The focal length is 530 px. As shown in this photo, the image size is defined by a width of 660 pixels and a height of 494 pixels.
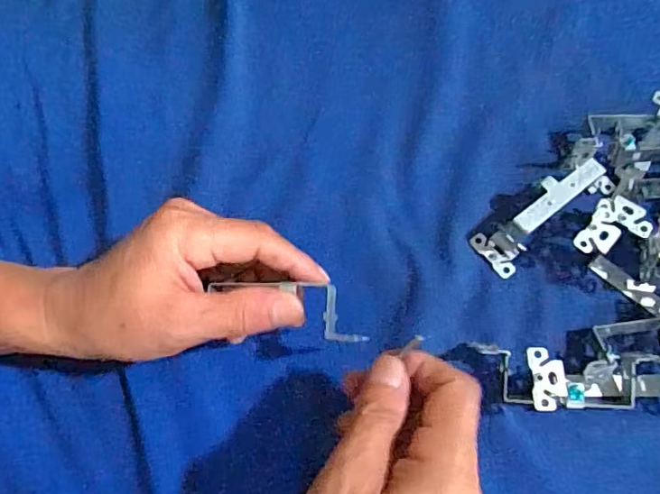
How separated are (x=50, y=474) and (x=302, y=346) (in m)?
0.16

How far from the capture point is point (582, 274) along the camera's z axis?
0.33 m

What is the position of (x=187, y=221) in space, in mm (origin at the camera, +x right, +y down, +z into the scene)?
(-69, -12, 256)

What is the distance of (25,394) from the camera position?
31.4cm

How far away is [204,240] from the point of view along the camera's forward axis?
0.841 ft

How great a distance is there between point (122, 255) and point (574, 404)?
0.812 ft

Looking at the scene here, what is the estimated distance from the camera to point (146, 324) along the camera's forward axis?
252mm

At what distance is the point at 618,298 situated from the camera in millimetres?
327

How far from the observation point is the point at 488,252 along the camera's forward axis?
0.34 metres

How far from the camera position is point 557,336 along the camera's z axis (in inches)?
12.59

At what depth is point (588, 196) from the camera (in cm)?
35.3

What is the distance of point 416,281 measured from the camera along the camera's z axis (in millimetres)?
337

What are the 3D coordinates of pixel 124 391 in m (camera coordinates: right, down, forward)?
(-0.122, 0.086, 0.315)

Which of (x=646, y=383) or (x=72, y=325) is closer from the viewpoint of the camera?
(x=72, y=325)

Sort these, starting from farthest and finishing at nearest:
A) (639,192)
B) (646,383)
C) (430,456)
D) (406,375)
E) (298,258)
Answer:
(639,192) > (646,383) > (298,258) > (406,375) > (430,456)

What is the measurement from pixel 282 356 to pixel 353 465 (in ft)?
0.37

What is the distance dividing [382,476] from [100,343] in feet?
0.49

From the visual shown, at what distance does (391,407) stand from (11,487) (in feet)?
0.76

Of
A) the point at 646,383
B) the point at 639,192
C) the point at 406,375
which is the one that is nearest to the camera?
the point at 406,375

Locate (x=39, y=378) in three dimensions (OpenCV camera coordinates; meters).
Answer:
(-0.172, 0.078, 0.315)

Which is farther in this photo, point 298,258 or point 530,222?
point 530,222

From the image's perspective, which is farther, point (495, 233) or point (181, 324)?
point (495, 233)

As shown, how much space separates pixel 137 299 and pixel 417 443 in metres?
0.14
